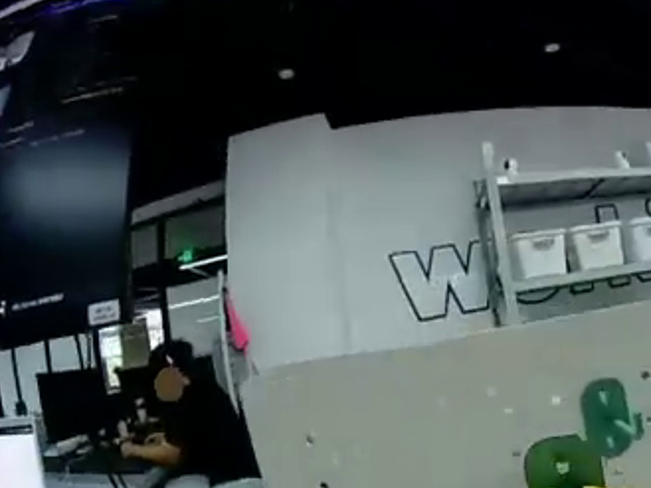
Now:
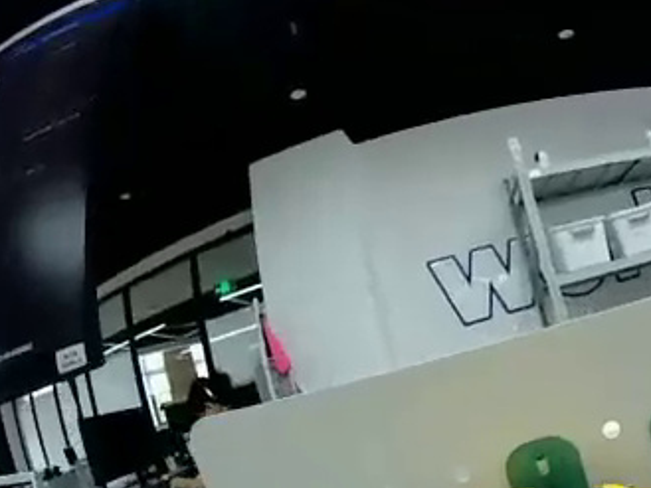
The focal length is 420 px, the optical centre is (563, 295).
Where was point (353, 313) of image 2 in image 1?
[312, 296]
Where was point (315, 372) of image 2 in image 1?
[270, 350]
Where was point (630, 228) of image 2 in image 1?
[589, 243]
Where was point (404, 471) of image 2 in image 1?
[419, 414]
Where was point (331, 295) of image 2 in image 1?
[293, 276]
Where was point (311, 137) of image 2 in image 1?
[292, 117]
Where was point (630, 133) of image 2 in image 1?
[600, 151]
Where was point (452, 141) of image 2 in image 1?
[427, 138]
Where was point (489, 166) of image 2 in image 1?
[459, 168]
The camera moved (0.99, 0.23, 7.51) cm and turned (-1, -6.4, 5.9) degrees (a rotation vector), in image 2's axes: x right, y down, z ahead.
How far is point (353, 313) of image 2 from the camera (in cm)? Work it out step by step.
Match in image 1: (312, 296)
Lens distortion: too large to triangulate
Depth ≈ 233.2 cm
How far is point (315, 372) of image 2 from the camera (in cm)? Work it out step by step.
Match in image 1: (270, 350)
Lens distortion: too large to triangulate
Depth ≈ 220.2 cm
